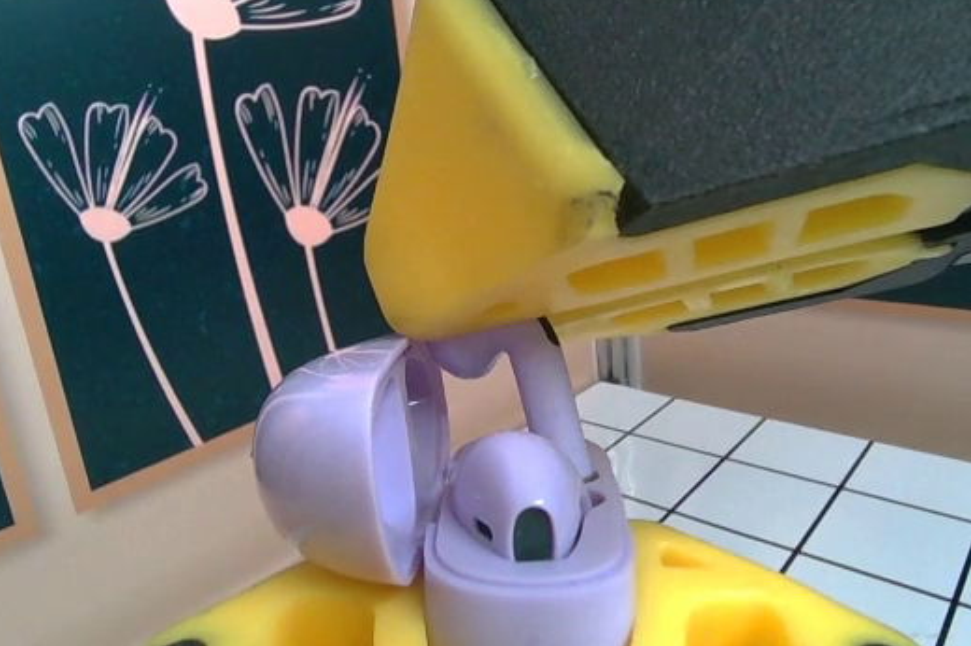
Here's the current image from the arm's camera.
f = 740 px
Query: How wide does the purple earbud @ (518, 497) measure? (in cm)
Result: 1.3 cm
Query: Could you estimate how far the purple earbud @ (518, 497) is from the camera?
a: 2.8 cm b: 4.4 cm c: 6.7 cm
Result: c
